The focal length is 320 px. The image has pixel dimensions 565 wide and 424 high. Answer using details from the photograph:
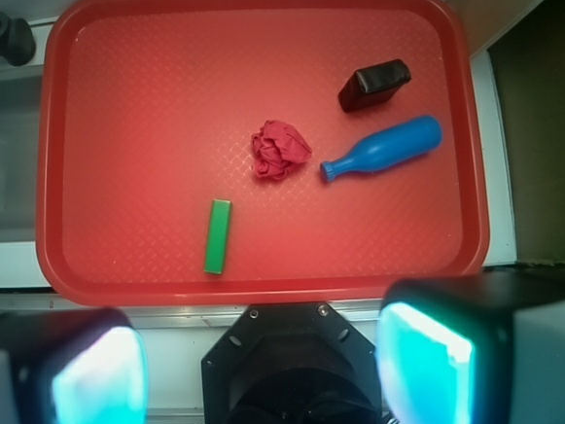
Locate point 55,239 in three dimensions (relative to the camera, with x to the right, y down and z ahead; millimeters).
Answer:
(-203, 25, 269)

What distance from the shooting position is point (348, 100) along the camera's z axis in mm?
293

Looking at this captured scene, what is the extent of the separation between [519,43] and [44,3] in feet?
1.53

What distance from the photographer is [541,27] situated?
0.26 m

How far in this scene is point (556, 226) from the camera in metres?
0.27

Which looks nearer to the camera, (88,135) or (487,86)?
(88,135)

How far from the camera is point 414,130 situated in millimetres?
282

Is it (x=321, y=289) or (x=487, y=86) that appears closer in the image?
(x=321, y=289)

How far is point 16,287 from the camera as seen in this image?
10.57 inches

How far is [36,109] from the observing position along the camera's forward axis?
28.4 cm

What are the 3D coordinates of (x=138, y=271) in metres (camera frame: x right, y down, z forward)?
(-0.128, 0.054, 0.278)

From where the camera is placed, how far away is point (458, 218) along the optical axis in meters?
0.31

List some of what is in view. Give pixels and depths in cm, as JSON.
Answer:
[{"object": "green block", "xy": [217, 234], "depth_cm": 26.4}, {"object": "crumpled red cloth", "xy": [280, 149], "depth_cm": 25.4}, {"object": "blue bottle", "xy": [386, 147], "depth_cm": 27.8}, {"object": "black box", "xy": [375, 85], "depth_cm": 26.9}, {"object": "red tray", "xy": [65, 123], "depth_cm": 28.4}]

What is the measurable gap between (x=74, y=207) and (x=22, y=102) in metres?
0.12

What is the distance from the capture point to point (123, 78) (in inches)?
11.53

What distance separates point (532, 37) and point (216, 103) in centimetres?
29.6

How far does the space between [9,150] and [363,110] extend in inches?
13.55
